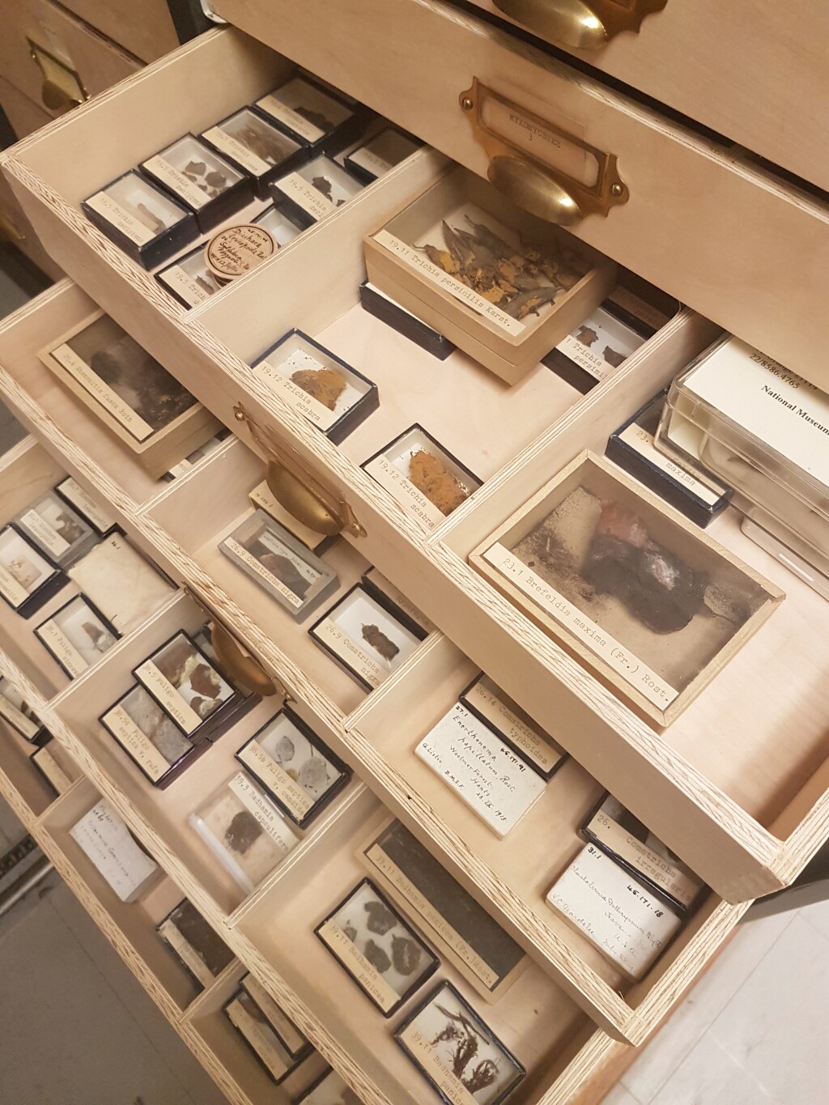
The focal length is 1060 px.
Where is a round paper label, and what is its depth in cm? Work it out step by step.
Location: (238, 251)
Edge pixels: (207, 264), (272, 235)
Size in the image = √((272 - 207)² + (264 - 235)²) = 71 px
Real size ≈ 4.2 cm
Distance from the camera = focal length · real size / size in the image = 1060 · 4.2 / 71 = 62.7 cm
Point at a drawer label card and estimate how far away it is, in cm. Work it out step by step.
Location: (581, 626)
Edge pixels: (486, 550), (670, 702)
Size in the image = √((670 - 486)² + (702 - 550)²) = 239 px
Real size ≈ 11.1 cm
Distance from the camera = focal length · real size / size in the image = 1060 · 11.1 / 239 = 49.2 cm
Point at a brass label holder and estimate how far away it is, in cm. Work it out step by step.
Location: (536, 172)
Edge pixels: (459, 97), (607, 212)
Size in the image = √((607 - 459)² + (212 - 97)²) = 187 px
Real size ≈ 8.4 cm
Distance from the camera = focal length · real size / size in the image = 1060 · 8.4 / 187 = 47.6 cm
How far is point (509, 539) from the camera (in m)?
0.520
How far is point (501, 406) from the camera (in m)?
0.613
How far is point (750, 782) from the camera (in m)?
0.502
